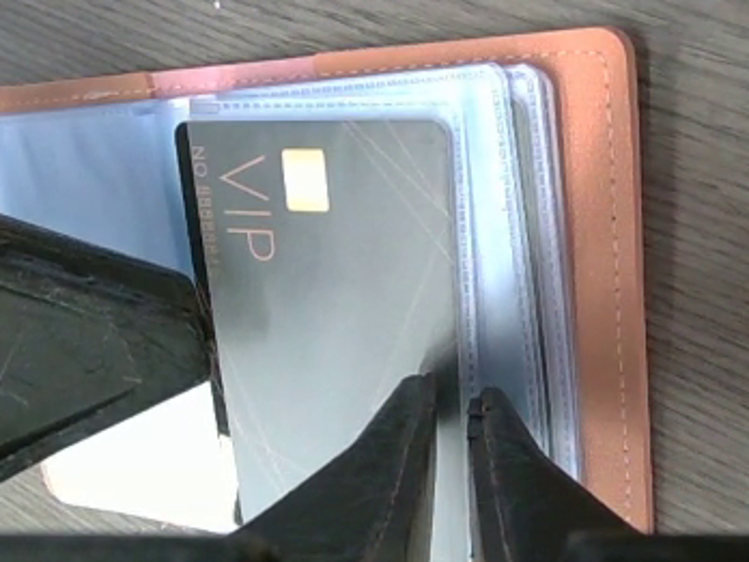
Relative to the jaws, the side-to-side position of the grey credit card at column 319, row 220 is 2.2 centimetres to the left.
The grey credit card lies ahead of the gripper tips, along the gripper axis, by 2.3 centimetres.
